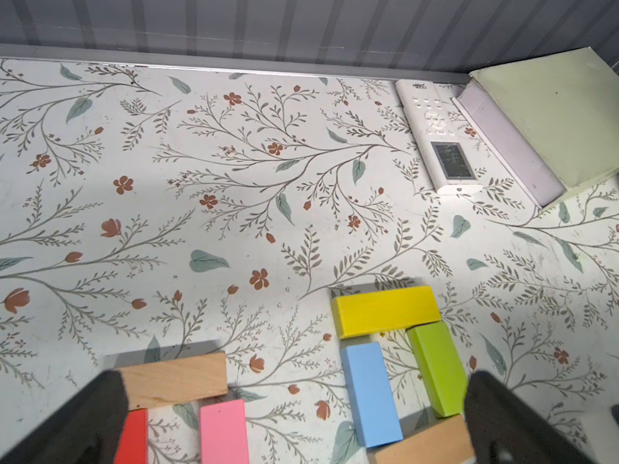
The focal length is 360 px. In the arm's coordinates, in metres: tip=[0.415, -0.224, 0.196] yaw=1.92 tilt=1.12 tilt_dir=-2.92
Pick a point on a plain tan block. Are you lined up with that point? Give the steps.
Plain tan block: at (175, 381)
Where the gripper would land, going straight down: (230, 432)
Error right in the image ≈ -0.038 m
Error up in the image ≈ 0.027 m
Image right, in the arm's axes = (cos(yaw), sin(yaw)) = (cos(1.92), sin(1.92)) = (-0.342, 0.940)
Image up, in the arm's axes = (-sin(yaw), cos(yaw)) = (-0.940, -0.342)
Move = error right · image right + error up · image up = -0.038 · (-0.342, 0.940) + 0.027 · (-0.940, -0.342) = (-0.012, -0.045) m
New position = tip + move = (0.415, -0.224) + (-0.012, -0.045) = (0.403, -0.269) m
Length of the move = √((-0.012)² + (-0.045)²) = 0.047 m
Lined up (within 0.02 m)? 0.047 ≥ 0.02, so no
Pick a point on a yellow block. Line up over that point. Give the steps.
Yellow block: at (366, 313)
Where the gripper would land, going straight down: (230, 432)
Error right in the image ≈ 0.101 m
Error up in the image ≈ 0.077 m
Image right, in the arm's axes = (cos(yaw), sin(yaw)) = (cos(1.92), sin(1.92)) = (-0.342, 0.940)
Image up, in the arm's axes = (-sin(yaw), cos(yaw)) = (-0.940, -0.342)
Move = error right · image right + error up · image up = 0.101 · (-0.342, 0.940) + 0.077 · (-0.940, -0.342) = (-0.107, 0.069) m
New position = tip + move = (0.415, -0.224) + (-0.107, 0.069) = (0.308, -0.155) m
Length of the move = √((-0.107)² + 0.069²) = 0.127 m
Lined up before the move (within 0.02 m)? 0.127 ≥ 0.02, so no
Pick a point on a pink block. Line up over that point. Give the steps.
Pink block: at (225, 428)
Where the gripper would land, going straight down: (230, 432)
Error right in the image ≈ -0.003 m
Error up in the image ≈ 0.002 m
Image right, in the arm's axes = (cos(yaw), sin(yaw)) = (cos(1.92), sin(1.92)) = (-0.342, 0.940)
Image up, in the arm's axes = (-sin(yaw), cos(yaw)) = (-0.940, -0.342)
Move = error right · image right + error up · image up = -0.003 · (-0.342, 0.940) + 0.002 · (-0.940, -0.342) = (-0.001, -0.004) m
New position = tip + move = (0.415, -0.224) + (-0.001, -0.004) = (0.414, -0.228) m
Length of the move = √((-0.001)² + (-0.004)²) = 0.004 m
Lined up before the move (within 0.02 m)? 0.004 < 0.02, so yes
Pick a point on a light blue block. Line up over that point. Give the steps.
Light blue block: at (373, 408)
Where the gripper would land, going straight down: (230, 432)
Error right in the image ≈ 0.099 m
Error up in the image ≈ 0.015 m
Image right, in the arm's axes = (cos(yaw), sin(yaw)) = (cos(1.92), sin(1.92)) = (-0.342, 0.940)
Image up, in the arm's axes = (-sin(yaw), cos(yaw)) = (-0.940, -0.342)
Move = error right · image right + error up · image up = 0.099 · (-0.342, 0.940) + 0.015 · (-0.940, -0.342) = (-0.048, 0.088) m
New position = tip + move = (0.415, -0.224) + (-0.048, 0.088) = (0.367, -0.136) m
Length of the move = √((-0.048)² + 0.088²) = 0.100 m
Lined up before the move (within 0.02 m)? 0.100 ≥ 0.02, so no
